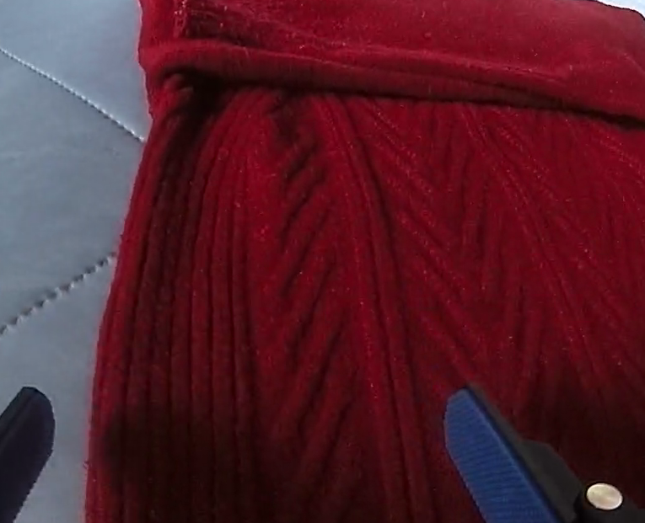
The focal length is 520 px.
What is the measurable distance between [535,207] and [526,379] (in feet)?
0.280

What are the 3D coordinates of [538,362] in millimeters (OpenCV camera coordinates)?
(74, 34, 164)

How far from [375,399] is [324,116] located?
0.130 m

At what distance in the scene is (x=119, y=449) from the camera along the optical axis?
11.9 cm

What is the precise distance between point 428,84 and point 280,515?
20.5 centimetres

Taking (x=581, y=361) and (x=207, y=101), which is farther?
(x=207, y=101)

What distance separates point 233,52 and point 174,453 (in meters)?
0.166

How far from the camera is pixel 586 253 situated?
0.667 ft

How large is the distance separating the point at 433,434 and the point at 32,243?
0.148 m

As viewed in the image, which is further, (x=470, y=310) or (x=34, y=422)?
(x=470, y=310)

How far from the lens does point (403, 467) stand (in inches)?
5.38

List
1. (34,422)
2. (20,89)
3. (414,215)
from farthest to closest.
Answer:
(20,89) → (414,215) → (34,422)

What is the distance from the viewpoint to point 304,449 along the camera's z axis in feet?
0.443

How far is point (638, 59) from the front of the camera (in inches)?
12.33

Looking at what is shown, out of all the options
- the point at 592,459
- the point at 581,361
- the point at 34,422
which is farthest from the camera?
the point at 581,361

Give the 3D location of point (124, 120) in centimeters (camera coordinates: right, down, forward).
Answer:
(-8.7, -6.3, 21.3)

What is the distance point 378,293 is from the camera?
0.169 meters

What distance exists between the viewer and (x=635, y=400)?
16.2 cm

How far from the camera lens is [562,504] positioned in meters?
0.073

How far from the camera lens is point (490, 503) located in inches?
3.60

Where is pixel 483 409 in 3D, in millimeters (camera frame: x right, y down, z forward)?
(34, 31, 103)

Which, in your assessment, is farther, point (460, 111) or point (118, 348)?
point (460, 111)

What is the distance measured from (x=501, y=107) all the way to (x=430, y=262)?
0.440 feet
